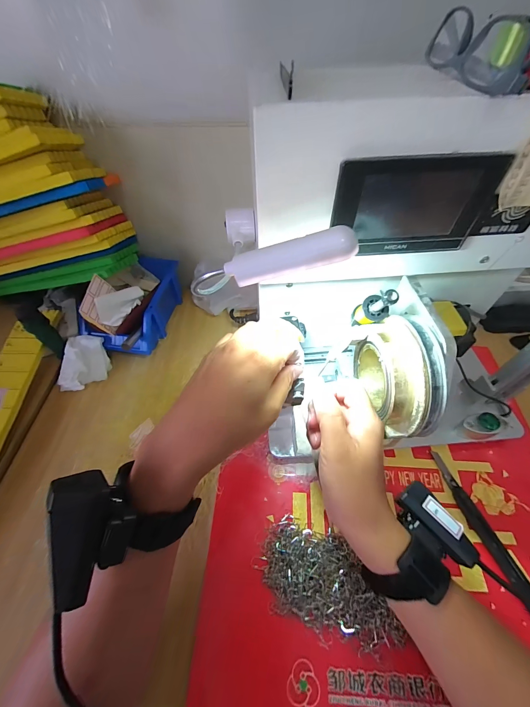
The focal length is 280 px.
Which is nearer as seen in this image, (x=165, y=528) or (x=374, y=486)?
(x=165, y=528)

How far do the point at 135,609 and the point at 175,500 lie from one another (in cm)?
9.6

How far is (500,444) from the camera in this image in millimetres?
396

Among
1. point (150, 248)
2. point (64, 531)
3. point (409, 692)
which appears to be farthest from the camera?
point (150, 248)

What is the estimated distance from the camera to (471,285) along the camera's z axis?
399 mm

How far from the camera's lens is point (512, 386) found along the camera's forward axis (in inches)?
14.30

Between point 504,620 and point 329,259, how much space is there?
0.409 metres

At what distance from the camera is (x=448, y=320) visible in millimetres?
356

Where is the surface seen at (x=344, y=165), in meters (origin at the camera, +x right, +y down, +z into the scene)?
(0.063, -0.147, 0.222)

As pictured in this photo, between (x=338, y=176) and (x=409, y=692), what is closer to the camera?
(x=338, y=176)

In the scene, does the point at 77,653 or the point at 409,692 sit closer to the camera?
the point at 77,653

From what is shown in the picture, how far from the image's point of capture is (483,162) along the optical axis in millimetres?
226

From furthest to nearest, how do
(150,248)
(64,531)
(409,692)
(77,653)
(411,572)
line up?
(150,248)
(409,692)
(411,572)
(77,653)
(64,531)

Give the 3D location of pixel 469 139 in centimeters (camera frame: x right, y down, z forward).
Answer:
(15.6, -16.3, 21.5)

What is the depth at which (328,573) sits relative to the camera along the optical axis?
11.96 inches

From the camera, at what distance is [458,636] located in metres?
0.206

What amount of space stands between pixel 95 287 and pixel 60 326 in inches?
5.46

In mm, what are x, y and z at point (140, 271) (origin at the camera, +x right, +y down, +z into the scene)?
(-242, -159, 548)

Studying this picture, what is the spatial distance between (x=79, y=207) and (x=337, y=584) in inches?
22.93

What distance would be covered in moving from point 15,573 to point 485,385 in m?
0.633

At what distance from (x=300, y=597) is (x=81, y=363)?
44.1cm

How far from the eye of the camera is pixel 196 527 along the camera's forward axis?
1.130 ft

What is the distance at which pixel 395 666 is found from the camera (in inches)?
10.85
